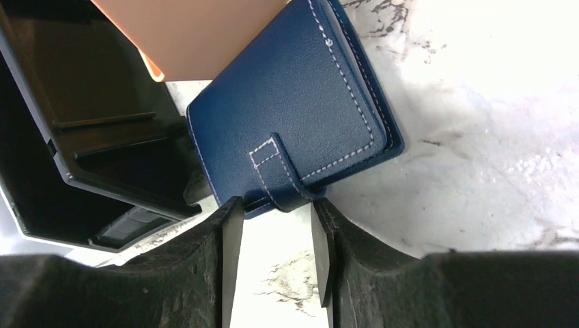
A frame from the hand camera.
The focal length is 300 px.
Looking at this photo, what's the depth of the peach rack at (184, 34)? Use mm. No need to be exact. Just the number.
108
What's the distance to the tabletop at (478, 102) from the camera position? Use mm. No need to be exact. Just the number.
105
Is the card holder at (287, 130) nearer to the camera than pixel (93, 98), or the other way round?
card holder at (287, 130)
